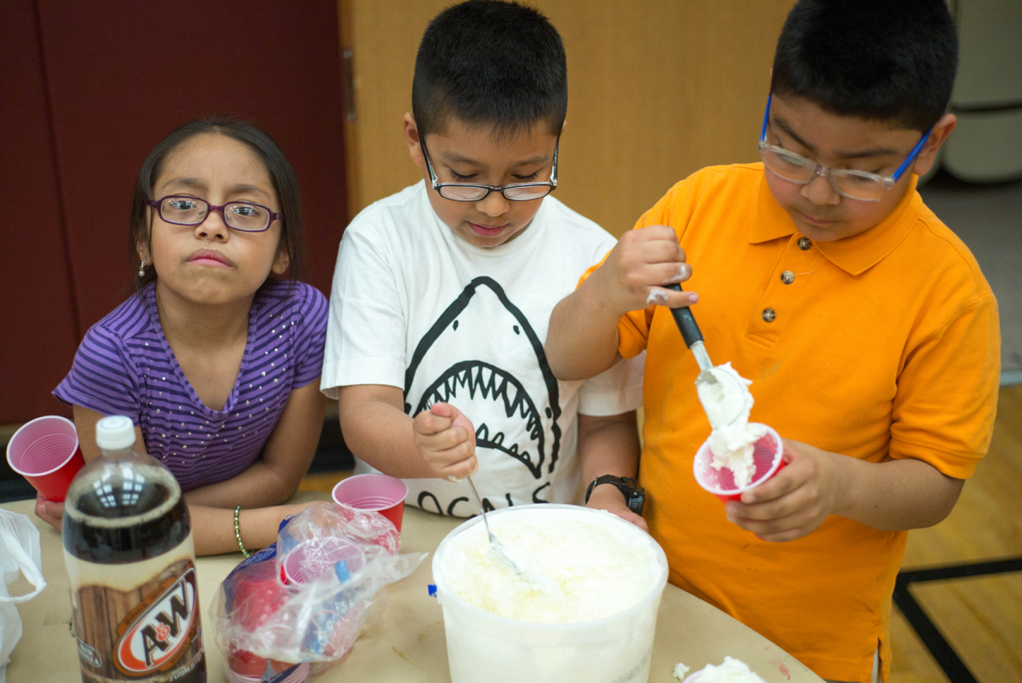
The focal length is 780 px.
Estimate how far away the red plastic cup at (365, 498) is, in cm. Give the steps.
Opposite edges: (333, 487), (402, 518)
Physical span ~ 10.9 cm
Span in pixels = sqrt((402 - 333)**2 + (518 - 487)**2) = 76 px
Distance = focal length * physical span / span in pixels = 780 * 10.9 / 76 = 111.9 cm
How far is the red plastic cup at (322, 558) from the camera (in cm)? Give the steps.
Opposite edges: (280, 579), (348, 539)
Physical span ~ 9.7 cm
Span in pixels = sqrt((348 - 280)**2 + (579 - 539)**2) = 79 px
Distance = focal length * physical span / span in pixels = 780 * 9.7 / 79 = 95.8 cm
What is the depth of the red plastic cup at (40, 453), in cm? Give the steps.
Opposite edges: (48, 415), (48, 500)
Physical span ~ 13.2 cm
Span in pixels = 500 - 415 = 85 px
Distance = focal length * physical span / span in pixels = 780 * 13.2 / 85 = 121.1 cm
